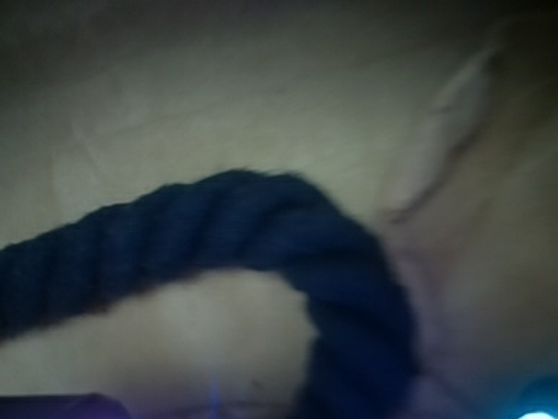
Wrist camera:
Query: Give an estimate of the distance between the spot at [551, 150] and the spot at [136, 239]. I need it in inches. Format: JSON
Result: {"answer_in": 3.1}
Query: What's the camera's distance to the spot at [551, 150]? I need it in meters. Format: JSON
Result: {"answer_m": 0.086}
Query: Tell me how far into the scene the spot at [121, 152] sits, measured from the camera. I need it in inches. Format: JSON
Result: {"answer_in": 3.9}
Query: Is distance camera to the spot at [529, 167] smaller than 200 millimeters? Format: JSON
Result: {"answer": true}
